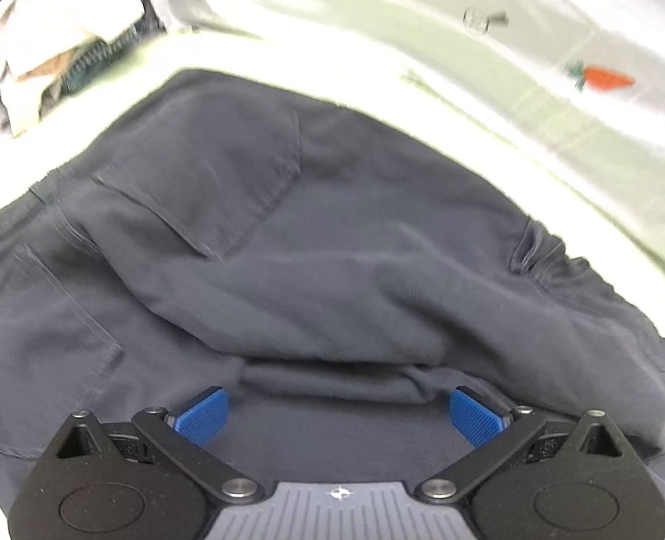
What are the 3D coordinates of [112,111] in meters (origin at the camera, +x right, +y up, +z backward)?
(-0.274, 0.208, -0.319)

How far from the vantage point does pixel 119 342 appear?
0.185m

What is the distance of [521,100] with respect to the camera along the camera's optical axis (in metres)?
0.323

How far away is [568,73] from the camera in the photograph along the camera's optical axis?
25.3 cm

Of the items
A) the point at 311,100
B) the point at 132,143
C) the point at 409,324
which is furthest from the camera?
the point at 311,100

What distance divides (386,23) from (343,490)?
476 mm

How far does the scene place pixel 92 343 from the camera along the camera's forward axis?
0.180m

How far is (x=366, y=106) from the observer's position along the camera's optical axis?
0.364 meters

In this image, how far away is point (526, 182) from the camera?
13.47 inches

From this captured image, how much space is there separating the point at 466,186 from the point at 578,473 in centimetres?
23.1

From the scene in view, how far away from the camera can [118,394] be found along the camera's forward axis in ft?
0.555

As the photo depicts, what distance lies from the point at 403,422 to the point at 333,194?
16.3 centimetres

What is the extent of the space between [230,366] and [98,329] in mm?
101

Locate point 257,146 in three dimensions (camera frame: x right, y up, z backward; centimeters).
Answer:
(-5.9, 9.9, -25.0)

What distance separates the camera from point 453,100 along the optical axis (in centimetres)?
38.2

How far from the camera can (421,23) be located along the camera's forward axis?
320 mm

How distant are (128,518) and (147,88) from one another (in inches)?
18.62

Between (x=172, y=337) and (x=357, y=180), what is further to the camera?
(x=357, y=180)

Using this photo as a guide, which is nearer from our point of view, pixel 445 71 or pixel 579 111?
pixel 579 111

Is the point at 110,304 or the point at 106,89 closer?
the point at 110,304

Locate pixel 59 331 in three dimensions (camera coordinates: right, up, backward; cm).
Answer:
(-19.3, -3.7, -17.5)

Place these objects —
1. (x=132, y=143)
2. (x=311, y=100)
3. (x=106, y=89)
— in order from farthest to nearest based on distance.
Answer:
(x=106, y=89), (x=311, y=100), (x=132, y=143)

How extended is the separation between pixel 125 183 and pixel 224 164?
0.080m
